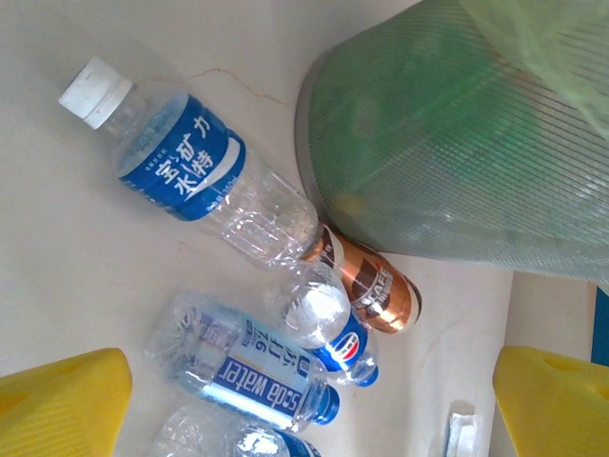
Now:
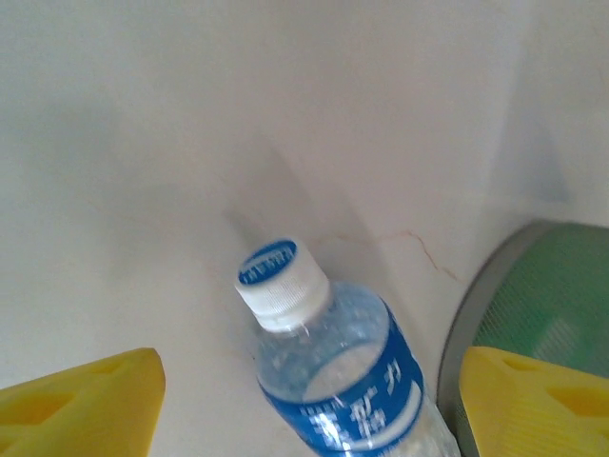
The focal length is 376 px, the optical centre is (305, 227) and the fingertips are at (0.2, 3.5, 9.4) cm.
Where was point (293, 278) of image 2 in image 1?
[92, 71]
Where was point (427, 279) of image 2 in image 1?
[252, 105]
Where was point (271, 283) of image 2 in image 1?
[77, 79]
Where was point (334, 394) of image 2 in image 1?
[160, 144]
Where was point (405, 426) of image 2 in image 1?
[233, 165]
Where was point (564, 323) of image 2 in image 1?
[365, 102]
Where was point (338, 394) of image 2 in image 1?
[162, 142]
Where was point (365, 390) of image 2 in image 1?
[182, 136]
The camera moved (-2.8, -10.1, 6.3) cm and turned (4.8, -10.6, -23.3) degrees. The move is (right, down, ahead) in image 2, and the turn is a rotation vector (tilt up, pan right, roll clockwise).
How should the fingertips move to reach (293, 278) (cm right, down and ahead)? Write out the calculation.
Match in image 1: (92, 71)
Lens distortion: small
Without the rotation = (92, 71) rotated by (-4.8, 10.6, 23.3) degrees = (243, 64)
Parallax in y = 64 - 278 = -214 px
Pixels from centre = 64 - 227 = -163 px
Depth = (focal length * move down - pixels from centre * move ahead) / parallax = (376 * (-10.1) - (-163) * 6.3) / (-214) = (-3797.6 - (-1026.9)) / (-214) = -2770.7 / (-214) = 12.9 cm
Right of the camera = (x - centre x) * depth / focal length = (293 - 305) * 12.9 / 376 = -0.4 cm
Down from the camera = (y - centre y) * depth / focal length = (278 - 227) * 12.9 / 376 = 1.7 cm
Offset = (right, down, depth) - fingertips = (-0.4, 1.7, 12.9) - (0.2, 3.5, 9.4) = (-0.6, -1.8, 3.5) cm
Is that point where the fingertips would close? no
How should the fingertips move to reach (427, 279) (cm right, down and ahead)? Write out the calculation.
Match in image 1: (252, 105)
Lens distortion: small
Without the rotation = (252, 105) rotated by (-4.8, 10.6, 23.3) degrees = (366, 141)
Parallax in y = 141 - 279 = -138 px
Pixels from centre = 141 - 227 = -86 px
Depth = (focal length * move down - pixels from centre * move ahead) / parallax = (376 * (-10.1) - (-86) * 6.3) / (-138) = (-3797.6 - (-541.8)) / (-138) = -3255.8 / (-138) = 23.6 cm
Right of the camera = (x - centre x) * depth / focal length = (427 - 305) * 23.6 / 376 = 7.7 cm
Down from the camera = (y - centre y) * depth / focal length = (279 - 227) * 23.6 / 376 = 3.3 cm
Offset = (right, down, depth) - fingertips = (7.7, 3.3, 23.6) - (0.2, 3.5, 9.4) = (7.5, -0.2, 14.2) cm
Is that point where the fingertips would close? no
